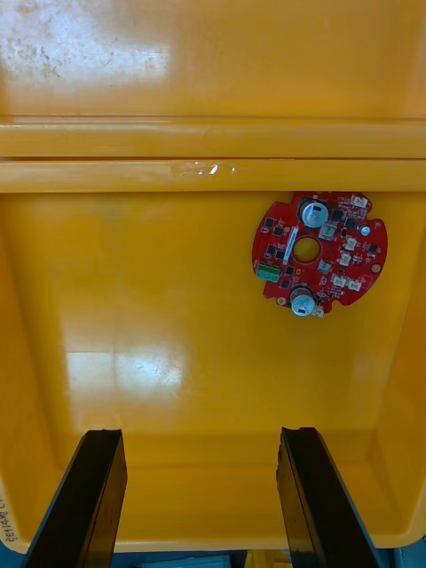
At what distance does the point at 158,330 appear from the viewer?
0.276m

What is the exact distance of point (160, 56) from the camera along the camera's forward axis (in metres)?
0.205

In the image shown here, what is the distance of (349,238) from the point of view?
0.236m

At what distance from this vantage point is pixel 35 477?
29.8 centimetres

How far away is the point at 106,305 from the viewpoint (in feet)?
0.877

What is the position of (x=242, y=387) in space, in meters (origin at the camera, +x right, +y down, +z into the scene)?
(0.033, 0.096, 0.299)

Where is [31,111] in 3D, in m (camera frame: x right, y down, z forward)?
(-0.108, -0.102, 0.215)

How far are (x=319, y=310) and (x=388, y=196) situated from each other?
0.092 metres

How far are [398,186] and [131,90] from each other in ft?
0.530

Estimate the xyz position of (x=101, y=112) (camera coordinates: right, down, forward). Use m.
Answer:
(-0.064, -0.102, 0.216)

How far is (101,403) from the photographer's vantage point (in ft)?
0.997

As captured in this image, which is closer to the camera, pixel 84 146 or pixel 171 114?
pixel 84 146

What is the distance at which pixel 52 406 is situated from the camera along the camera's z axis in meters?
0.305

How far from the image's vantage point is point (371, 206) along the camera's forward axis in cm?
22.9

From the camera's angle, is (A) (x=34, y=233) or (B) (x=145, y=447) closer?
(A) (x=34, y=233)

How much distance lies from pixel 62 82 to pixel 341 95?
0.562 ft

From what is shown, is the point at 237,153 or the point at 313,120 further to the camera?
the point at 313,120

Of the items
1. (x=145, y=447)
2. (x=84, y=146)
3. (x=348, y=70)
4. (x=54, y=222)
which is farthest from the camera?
(x=145, y=447)

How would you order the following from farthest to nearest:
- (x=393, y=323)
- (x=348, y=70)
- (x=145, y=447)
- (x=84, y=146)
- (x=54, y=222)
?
(x=145, y=447)
(x=393, y=323)
(x=54, y=222)
(x=348, y=70)
(x=84, y=146)

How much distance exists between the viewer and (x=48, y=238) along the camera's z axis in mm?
246

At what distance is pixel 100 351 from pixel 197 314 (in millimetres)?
86

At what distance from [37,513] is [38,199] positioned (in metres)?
0.268

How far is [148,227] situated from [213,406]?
16.8 centimetres
